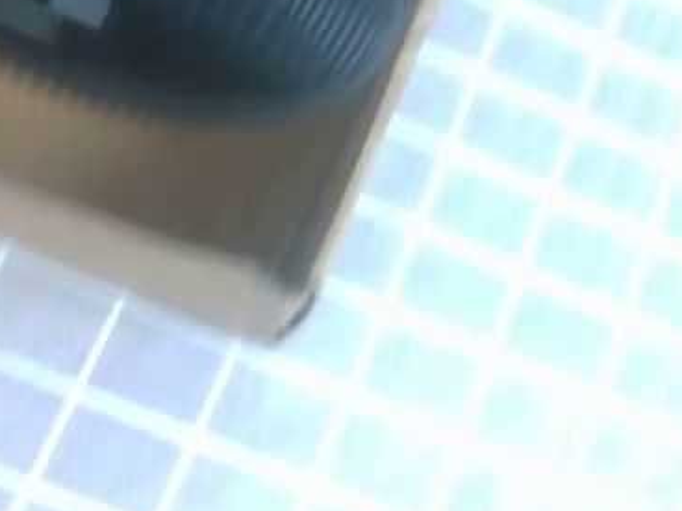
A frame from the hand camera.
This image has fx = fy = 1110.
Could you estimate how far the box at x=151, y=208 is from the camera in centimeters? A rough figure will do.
44 centimeters.
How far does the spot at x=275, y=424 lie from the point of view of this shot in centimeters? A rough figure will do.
44 centimeters.
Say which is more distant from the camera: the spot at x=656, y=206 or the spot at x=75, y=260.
The spot at x=656, y=206.
